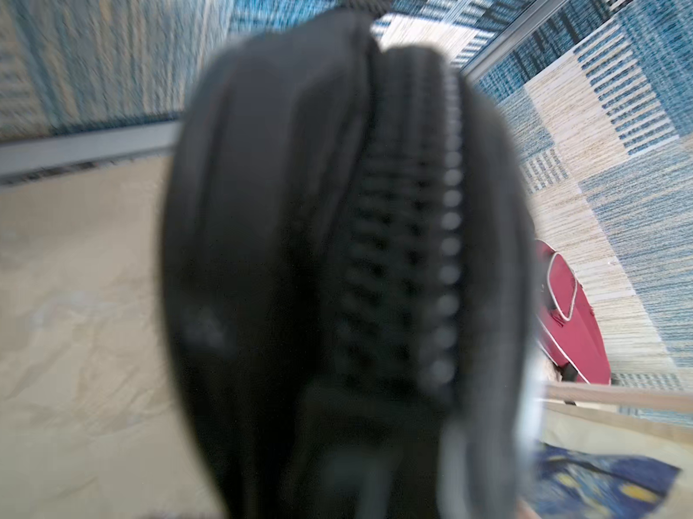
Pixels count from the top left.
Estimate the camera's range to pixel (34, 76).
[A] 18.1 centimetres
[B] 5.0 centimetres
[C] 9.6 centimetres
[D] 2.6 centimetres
A
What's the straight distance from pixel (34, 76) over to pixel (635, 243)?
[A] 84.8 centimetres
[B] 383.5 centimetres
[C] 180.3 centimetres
A
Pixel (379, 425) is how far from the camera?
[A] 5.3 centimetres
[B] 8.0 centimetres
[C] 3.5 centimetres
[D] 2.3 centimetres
A
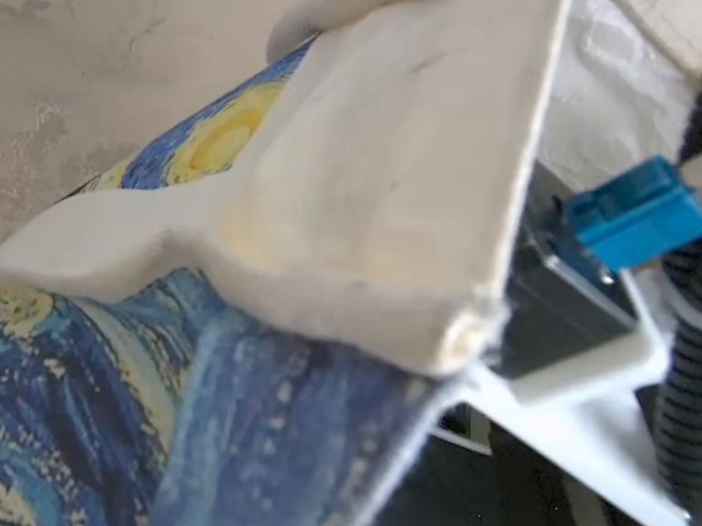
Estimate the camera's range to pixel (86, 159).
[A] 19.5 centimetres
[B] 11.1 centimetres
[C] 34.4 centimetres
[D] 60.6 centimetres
C
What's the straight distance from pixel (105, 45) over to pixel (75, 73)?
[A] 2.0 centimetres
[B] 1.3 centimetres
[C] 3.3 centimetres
C
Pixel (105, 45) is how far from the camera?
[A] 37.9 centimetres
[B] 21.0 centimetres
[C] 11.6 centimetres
A
